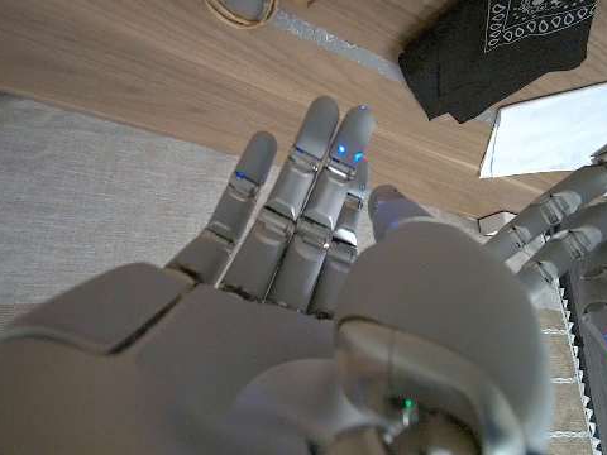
3D dist pixel (177, 205) to pixel (62, 32): 9in
3D dist pixel (445, 161) to pixel (27, 49): 24in
3D dist pixel (24, 277) to pixel (251, 44): 15in
which nearer pixel (177, 205) or pixel (251, 44): pixel (251, 44)
far object pixel (24, 277) vs pixel (104, 113): pixel (104, 113)
depth of pixel (445, 161): 20in
